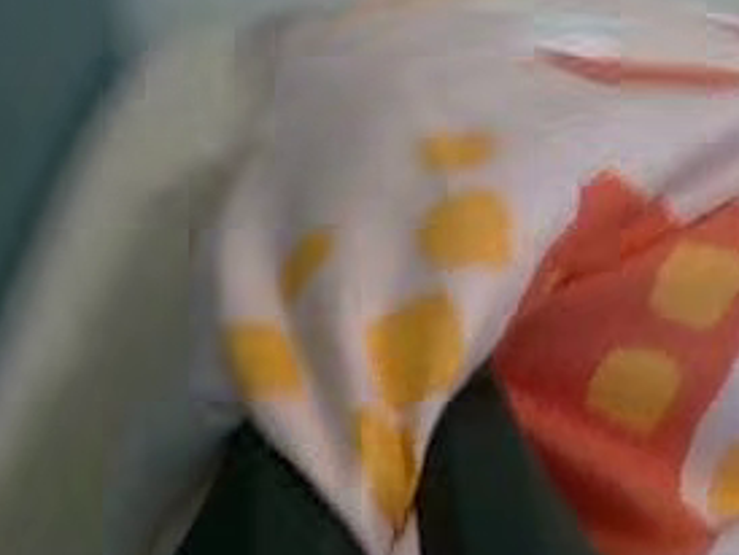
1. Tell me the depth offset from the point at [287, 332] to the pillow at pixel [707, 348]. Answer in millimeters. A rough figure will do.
Approximately 24 mm.
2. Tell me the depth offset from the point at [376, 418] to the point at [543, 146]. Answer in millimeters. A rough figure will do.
Approximately 33 mm.
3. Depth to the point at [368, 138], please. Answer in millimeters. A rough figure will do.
Approximately 118 mm.
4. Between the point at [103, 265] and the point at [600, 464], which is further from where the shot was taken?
The point at [103, 265].
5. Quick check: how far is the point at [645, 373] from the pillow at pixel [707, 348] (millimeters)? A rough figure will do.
Approximately 8 mm.
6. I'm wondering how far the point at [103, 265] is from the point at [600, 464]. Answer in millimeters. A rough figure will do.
Approximately 465 mm.
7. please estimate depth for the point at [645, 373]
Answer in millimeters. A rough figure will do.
Approximately 111 mm.
